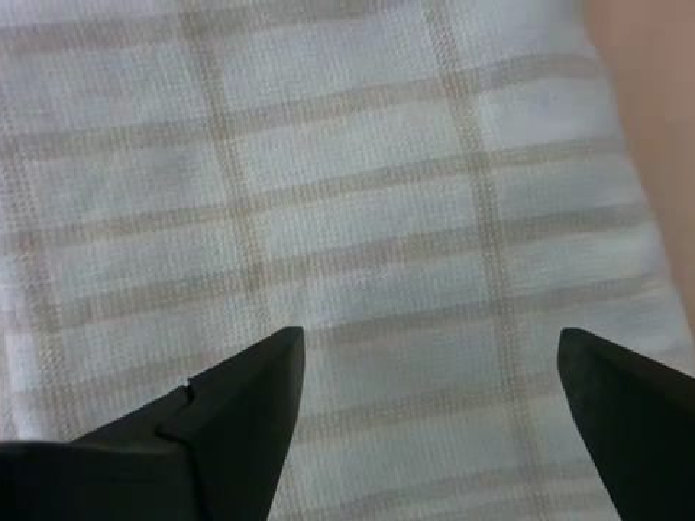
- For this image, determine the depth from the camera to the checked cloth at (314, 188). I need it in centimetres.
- 12.1 centimetres
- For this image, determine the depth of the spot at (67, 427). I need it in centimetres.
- 11.6 centimetres
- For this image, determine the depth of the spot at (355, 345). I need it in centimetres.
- 11.9 centimetres
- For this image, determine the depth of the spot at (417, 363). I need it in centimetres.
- 11.8 centimetres
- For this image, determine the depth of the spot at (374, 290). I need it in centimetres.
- 11.9 centimetres
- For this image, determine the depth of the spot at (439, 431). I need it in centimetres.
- 11.7 centimetres
